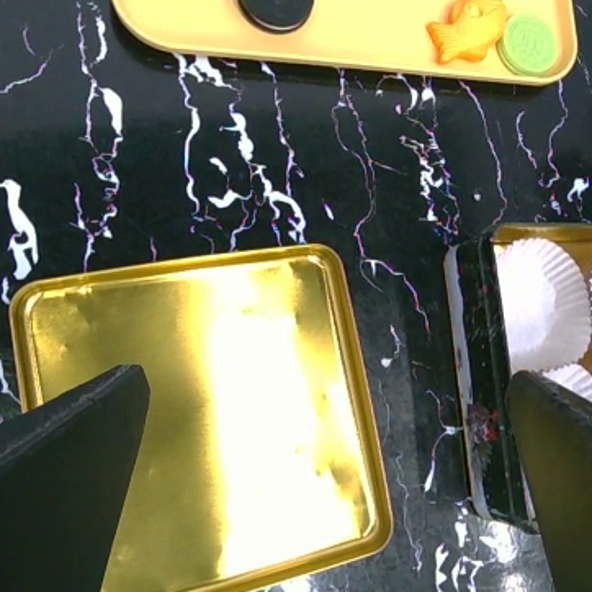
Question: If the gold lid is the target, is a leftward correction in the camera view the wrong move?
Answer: no

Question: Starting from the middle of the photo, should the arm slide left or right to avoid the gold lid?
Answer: right

